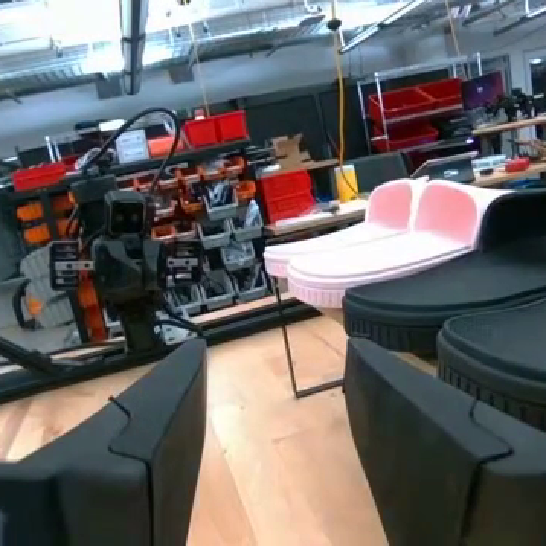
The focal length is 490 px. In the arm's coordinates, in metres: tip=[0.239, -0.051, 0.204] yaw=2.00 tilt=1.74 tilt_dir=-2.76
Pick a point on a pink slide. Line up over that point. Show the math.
Pink slide: pixel (395, 256)
Spot straight below the gripper: (305, 509)
Offset right in the image ≈ 0.111 m
Offset up in the image ≈ 0.262 m
Image right, in the arm's axes = (cos(yaw), sin(yaw)) = (cos(2.00), sin(2.00)) = (-0.416, 0.909)
Image up, in the arm's axes = (-sin(yaw), cos(yaw)) = (-0.909, -0.416)
Move = offset right · image right + offset up · image up = 0.111 · (-0.416, 0.909) + 0.262 · (-0.909, -0.416) = (-0.284, -0.008) m
New position = tip + move = (0.239, -0.051) + (-0.284, -0.008) = (-0.045, -0.059) m
Length of the move = √((-0.284)² + (-0.008)²) = 0.284 m
Lined up to begin with (within 0.02 m)? 0.284 ≥ 0.02, so no
